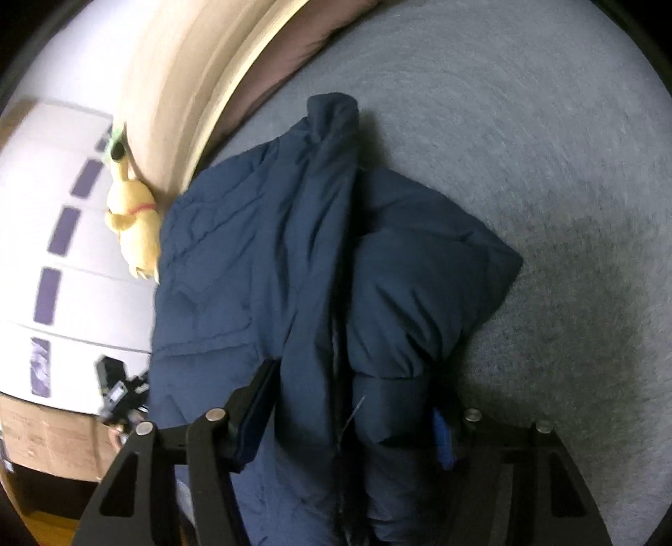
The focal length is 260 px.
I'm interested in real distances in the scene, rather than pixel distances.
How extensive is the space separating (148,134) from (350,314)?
686 mm

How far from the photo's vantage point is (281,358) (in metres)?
0.11

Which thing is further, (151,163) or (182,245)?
(151,163)

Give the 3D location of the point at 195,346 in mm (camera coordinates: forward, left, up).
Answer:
(157, 101, -38)

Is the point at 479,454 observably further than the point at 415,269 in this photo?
No

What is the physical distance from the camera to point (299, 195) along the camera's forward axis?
5.12 inches

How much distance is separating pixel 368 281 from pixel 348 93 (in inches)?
7.44

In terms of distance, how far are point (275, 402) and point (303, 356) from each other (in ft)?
0.09

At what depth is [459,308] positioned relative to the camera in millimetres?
92

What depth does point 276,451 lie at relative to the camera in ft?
0.32

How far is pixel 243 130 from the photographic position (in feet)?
1.23

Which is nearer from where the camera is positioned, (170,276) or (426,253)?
(426,253)

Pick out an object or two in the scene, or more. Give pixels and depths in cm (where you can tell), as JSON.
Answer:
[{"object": "yellow plush toy", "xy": [134, 227], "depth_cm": 50.0}, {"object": "white wardrobe", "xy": [63, 251]}]

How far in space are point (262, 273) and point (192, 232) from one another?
12.7 cm

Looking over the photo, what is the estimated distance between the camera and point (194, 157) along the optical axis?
51.0 centimetres

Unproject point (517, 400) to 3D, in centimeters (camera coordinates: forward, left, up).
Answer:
(7.9, -7.3, -4.4)

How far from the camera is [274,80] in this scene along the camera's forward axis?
1.219 feet

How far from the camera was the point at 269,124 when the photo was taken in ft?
0.96
